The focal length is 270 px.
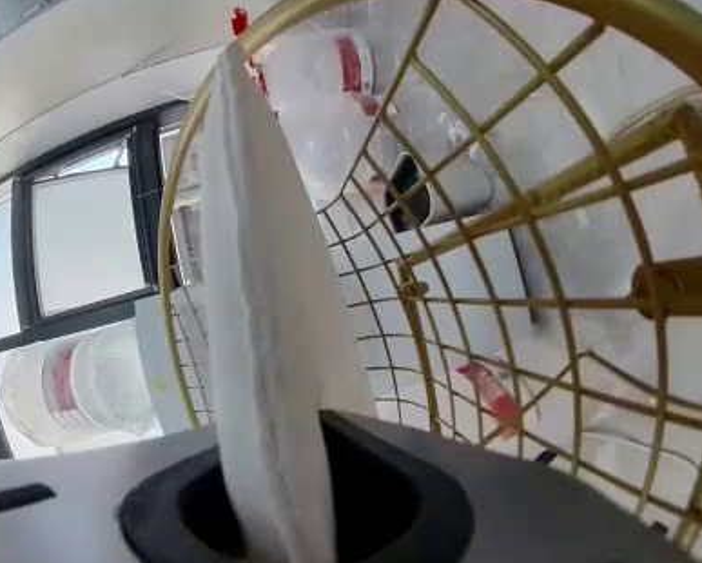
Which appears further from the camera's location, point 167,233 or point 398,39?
point 398,39

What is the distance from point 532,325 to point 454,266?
24.6 cm

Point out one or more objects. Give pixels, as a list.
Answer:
- cushion [260,367]

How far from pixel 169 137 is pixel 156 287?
0.790 metres

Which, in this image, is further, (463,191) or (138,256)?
(138,256)

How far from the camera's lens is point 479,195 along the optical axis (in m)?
0.594

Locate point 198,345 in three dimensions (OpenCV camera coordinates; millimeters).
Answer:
(-227, 99, 363)

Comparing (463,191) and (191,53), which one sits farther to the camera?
(191,53)

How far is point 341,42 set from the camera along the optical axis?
625mm

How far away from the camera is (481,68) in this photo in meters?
0.506

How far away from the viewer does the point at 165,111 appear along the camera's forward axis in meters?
0.969

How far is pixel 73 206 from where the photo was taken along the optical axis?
3.109ft

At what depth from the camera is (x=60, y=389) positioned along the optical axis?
1.211ft

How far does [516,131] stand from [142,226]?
1.307 m

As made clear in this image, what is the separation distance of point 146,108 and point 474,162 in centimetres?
137.1

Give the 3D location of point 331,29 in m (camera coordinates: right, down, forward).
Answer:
(-0.029, -0.732, 0.631)

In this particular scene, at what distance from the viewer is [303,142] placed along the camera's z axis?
65.8 cm

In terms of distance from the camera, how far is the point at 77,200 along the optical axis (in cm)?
95.8
